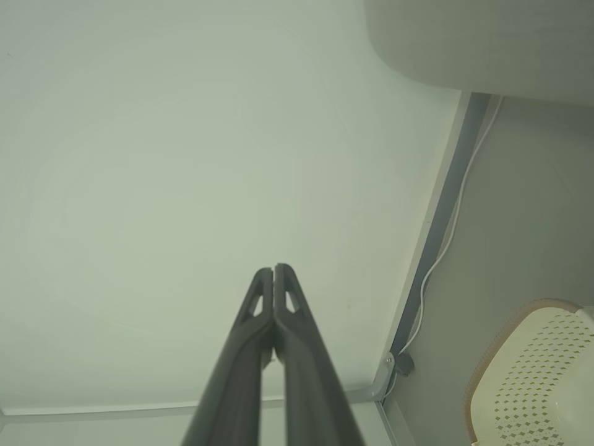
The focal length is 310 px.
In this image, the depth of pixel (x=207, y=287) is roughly 72.6 centimetres.
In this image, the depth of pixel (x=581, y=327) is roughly 40.1 centimetres.
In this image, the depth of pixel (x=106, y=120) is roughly 51.1 centimetres.
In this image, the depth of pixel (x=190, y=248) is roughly 66.8 centimetres.
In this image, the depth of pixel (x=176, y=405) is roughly 88.8 centimetres.
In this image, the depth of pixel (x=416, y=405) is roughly 89.0 centimetres.
